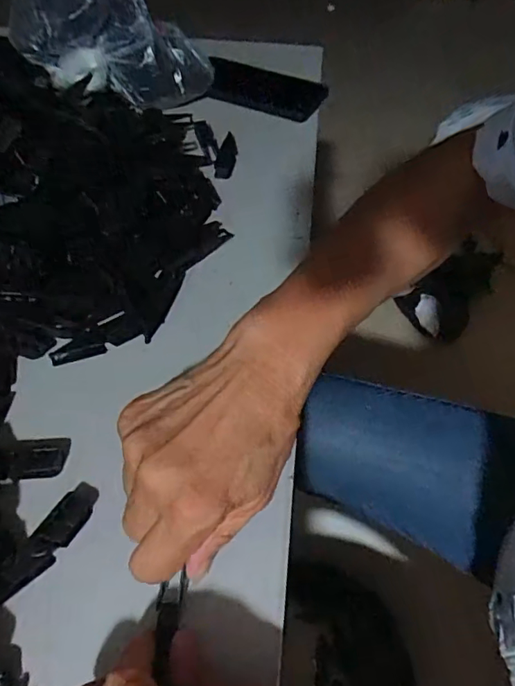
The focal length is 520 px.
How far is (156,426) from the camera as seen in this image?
245mm

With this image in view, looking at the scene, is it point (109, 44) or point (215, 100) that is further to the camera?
point (215, 100)

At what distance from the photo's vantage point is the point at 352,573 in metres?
0.805

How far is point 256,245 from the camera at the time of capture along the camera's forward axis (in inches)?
17.35

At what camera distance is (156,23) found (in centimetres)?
52.7

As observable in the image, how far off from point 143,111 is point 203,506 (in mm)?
459

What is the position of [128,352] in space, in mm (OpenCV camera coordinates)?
(-95, 7, 384)

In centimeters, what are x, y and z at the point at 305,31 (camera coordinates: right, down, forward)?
(6.2, -40.5, 66.9)

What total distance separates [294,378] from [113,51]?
0.435m

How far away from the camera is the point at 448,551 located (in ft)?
1.439

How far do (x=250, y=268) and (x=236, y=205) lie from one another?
0.078 m

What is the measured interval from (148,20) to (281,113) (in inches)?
6.52

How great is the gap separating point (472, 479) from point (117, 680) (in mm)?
307

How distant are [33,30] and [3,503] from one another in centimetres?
43.8

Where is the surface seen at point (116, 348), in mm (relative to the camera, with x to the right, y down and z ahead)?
(-102, 4, 377)

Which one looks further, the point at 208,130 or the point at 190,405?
the point at 208,130

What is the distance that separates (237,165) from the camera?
527 mm

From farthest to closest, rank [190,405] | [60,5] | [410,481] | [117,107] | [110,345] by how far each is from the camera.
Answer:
[117,107] > [60,5] > [410,481] > [110,345] > [190,405]

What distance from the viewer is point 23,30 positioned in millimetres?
491

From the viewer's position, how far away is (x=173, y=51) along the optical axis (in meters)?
0.541

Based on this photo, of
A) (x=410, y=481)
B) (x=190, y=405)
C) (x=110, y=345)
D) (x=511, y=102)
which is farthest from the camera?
(x=410, y=481)

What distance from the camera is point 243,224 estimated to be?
1.496 feet

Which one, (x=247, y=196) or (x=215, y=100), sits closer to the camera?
(x=247, y=196)
